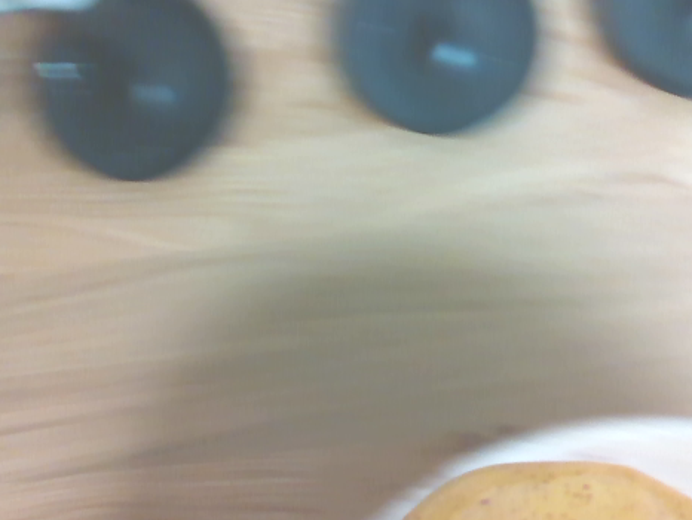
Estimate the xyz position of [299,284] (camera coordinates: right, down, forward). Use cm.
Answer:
(-2.2, 1.2, 42.2)

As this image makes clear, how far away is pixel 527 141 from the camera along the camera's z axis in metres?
0.412

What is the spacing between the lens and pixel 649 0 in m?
0.398

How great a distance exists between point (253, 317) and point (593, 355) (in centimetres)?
15.6

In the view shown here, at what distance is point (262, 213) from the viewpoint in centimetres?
42.8

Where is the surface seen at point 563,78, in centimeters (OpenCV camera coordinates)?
(10.0, -8.4, 41.3)

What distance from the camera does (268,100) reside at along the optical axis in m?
0.433

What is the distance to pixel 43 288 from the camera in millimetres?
442

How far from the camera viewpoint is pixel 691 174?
401 mm

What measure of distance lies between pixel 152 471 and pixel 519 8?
27.2 centimetres

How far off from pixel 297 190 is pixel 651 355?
0.177 metres

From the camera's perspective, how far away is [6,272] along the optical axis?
446 mm

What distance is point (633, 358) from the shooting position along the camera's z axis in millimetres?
393

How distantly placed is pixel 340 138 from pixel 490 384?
134 millimetres

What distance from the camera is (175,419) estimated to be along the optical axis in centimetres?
42.4

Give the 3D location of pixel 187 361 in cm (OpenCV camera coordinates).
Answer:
(-7.4, 4.8, 42.6)

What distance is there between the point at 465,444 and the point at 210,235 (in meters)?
0.154

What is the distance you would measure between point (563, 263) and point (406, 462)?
11.4cm
